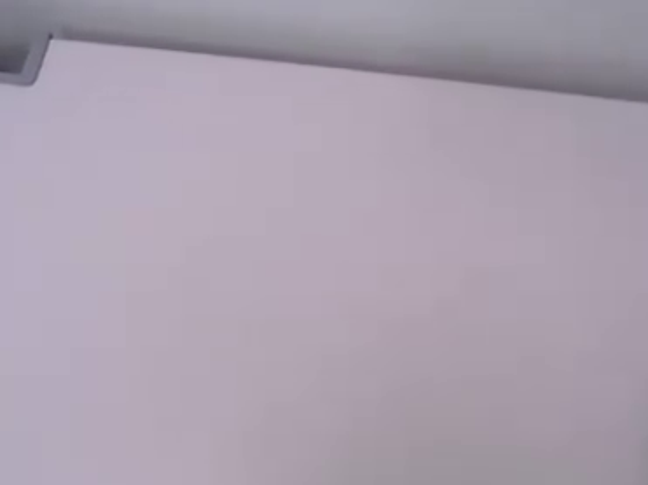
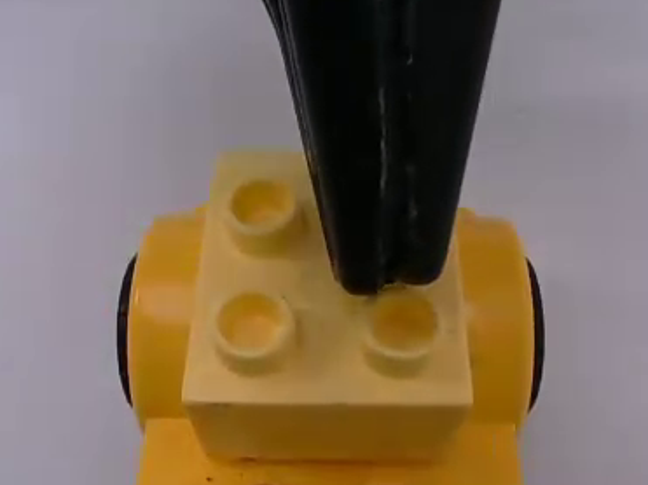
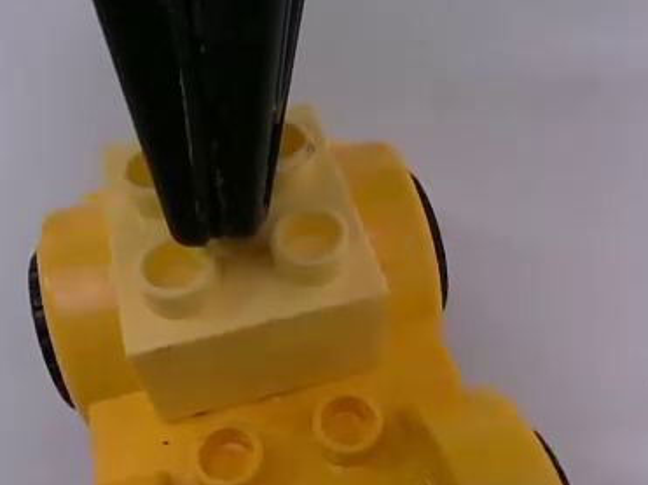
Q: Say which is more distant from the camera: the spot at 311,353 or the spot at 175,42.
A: I think the spot at 311,353.
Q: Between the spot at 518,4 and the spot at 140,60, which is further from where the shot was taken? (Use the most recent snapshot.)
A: Probably the spot at 518,4.
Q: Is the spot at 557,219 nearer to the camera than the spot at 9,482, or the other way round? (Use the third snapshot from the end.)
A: The spot at 9,482 is in front.
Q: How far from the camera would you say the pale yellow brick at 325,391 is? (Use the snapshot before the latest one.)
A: It's roughly 7.9 cm from the lens.
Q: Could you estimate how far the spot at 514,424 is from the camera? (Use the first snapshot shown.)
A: Its depth is about 28.4 cm.
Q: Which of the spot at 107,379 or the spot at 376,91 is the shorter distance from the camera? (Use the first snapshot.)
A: The spot at 107,379 sits closer.
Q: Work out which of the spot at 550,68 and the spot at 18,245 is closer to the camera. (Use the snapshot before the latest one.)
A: The spot at 18,245 is closest.
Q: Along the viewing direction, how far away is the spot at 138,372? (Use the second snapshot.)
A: Maybe 9.7 cm.
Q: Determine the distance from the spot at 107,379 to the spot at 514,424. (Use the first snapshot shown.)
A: About 17.7 cm, straight-line.
